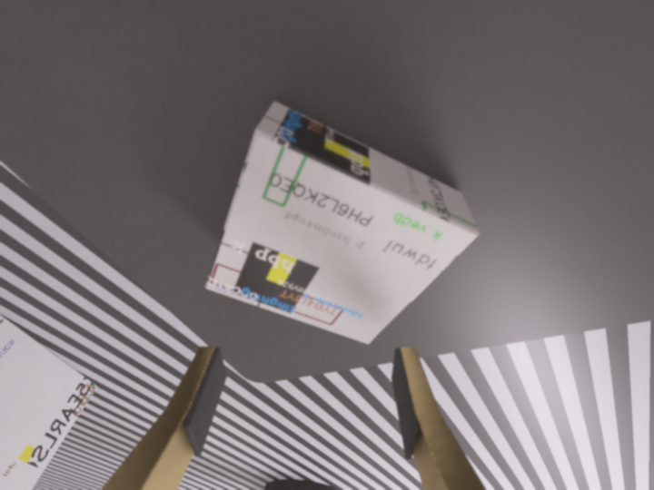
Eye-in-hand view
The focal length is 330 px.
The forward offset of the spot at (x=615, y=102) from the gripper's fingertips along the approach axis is 0.018m.
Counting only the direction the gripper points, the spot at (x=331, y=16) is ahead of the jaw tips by 0.020m.
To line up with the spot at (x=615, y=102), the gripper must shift right.
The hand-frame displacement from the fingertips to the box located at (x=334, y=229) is 0.010m right, 0.056m up and 0.003m forward.
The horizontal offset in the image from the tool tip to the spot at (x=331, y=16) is 0.008m right.
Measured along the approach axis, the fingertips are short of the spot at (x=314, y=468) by 0.084m.
